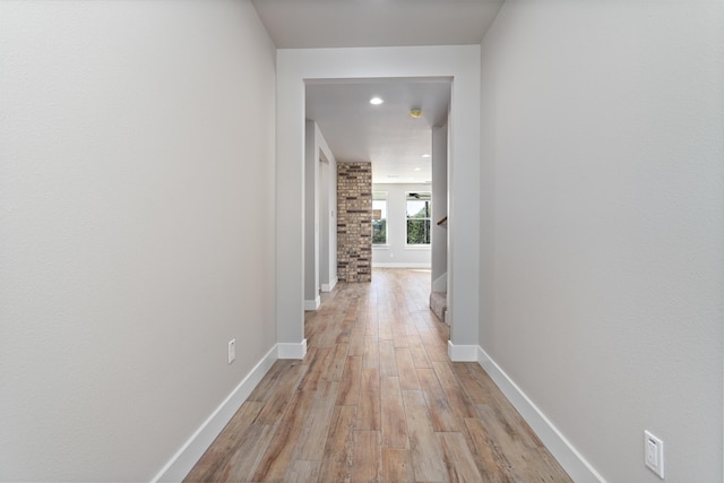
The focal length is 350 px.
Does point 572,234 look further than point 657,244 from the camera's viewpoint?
Yes

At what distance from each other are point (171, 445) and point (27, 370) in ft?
2.34

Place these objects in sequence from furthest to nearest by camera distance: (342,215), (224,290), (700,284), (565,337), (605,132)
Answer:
(342,215)
(224,290)
(565,337)
(605,132)
(700,284)

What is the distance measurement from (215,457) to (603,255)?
5.77ft

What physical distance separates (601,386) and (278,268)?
2.12 meters

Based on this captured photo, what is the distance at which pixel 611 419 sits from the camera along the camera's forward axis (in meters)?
1.15

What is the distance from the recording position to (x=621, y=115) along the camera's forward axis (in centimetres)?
112

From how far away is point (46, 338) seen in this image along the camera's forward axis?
32.4 inches

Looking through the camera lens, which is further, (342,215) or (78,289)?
(342,215)

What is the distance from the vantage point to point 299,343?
2723mm

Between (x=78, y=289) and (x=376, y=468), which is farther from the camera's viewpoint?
(x=376, y=468)

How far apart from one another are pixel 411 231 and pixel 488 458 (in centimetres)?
900

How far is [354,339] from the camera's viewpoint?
3227mm

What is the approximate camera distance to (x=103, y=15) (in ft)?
3.20

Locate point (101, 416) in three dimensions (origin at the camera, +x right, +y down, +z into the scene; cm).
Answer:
(-73, 49, 97)

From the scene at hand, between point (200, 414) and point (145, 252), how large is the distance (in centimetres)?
83

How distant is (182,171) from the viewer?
1.37 metres

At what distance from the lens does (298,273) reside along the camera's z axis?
8.87 ft

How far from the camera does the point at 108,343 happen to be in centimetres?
99

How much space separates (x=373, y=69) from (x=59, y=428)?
2674mm

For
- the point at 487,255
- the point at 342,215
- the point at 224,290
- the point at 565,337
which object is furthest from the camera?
the point at 342,215

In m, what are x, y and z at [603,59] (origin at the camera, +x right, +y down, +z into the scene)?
(0.84, -0.64, 1.21)

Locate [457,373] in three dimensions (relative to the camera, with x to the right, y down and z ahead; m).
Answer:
(0.67, 0.93, 2.42)
